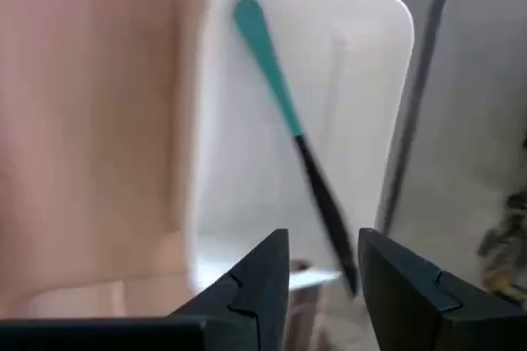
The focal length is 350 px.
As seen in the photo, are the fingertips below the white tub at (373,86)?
Yes.
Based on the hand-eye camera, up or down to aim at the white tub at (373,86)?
Up, in the image.
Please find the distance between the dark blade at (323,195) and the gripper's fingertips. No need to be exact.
Distance is 6 inches.
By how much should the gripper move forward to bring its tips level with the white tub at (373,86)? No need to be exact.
7 inches in the pointing direction.
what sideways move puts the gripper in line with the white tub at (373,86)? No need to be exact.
Looks like 2 inches to the right.
